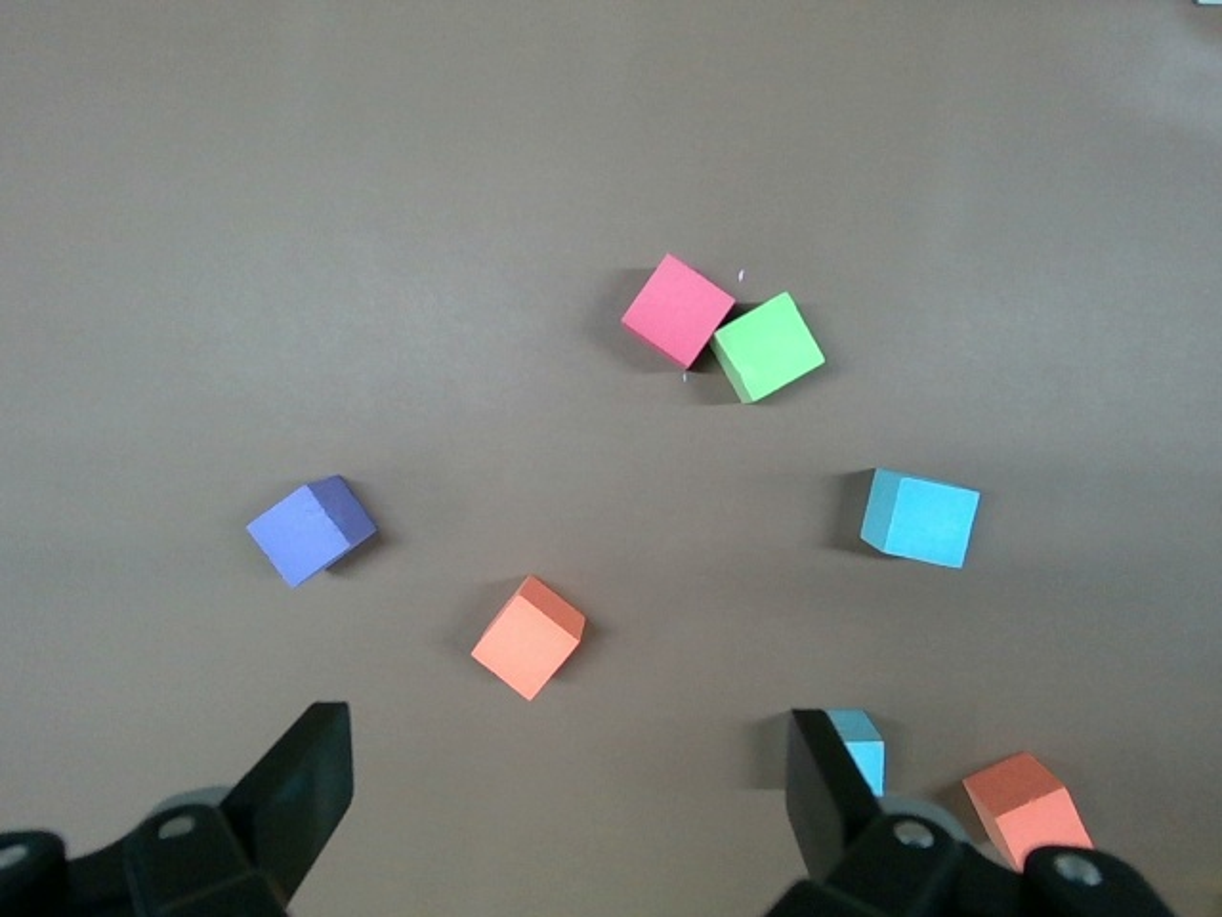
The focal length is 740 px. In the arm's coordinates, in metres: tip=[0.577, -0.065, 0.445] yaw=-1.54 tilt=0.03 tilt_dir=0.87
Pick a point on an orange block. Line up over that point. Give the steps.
Orange block: at (531, 635)
Where the gripper would land: (618, 505)
Offset right in the image ~ -0.067 m
Offset up in the image ~ -0.092 m
Image right, in the arm's axes = (cos(yaw), sin(yaw)) = (cos(-1.54), sin(-1.54)) = (0.031, -1.000)
Image up, in the arm's axes = (-sin(yaw), cos(yaw)) = (1.000, 0.031)
Move = offset right * image right + offset up * image up = -0.067 * (0.031, -1.000) + (-0.092) * (1.000, 0.031) = (-0.094, 0.064) m
New position = tip + move = (0.577, -0.065) + (-0.094, 0.064) = (0.483, -0.001) m
Distance to move = sqrt((-0.094)**2 + 0.064**2) = 0.114 m
Lined up already (within 0.02 m)? 0.114 >= 0.02, so no
